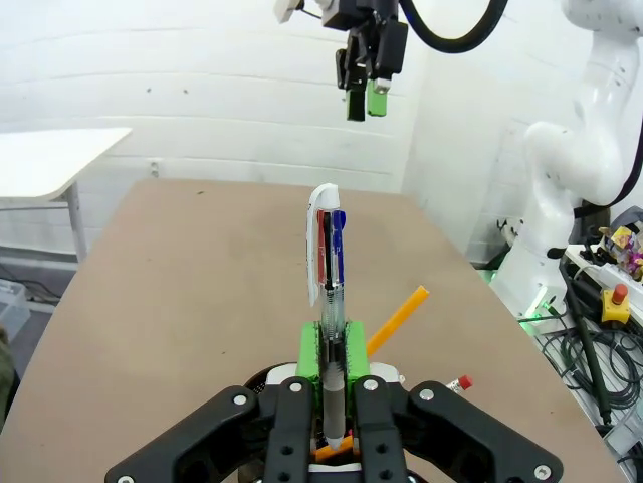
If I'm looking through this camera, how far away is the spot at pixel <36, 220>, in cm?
That's 155.7 centimeters.
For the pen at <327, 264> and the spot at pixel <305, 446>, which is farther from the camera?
Farther: the pen at <327, 264>
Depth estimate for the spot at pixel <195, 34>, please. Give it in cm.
134.3 centimeters, roughly.
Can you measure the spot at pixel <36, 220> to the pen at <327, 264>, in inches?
I get 83.4 inches.
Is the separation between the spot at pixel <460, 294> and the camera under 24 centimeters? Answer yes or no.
no
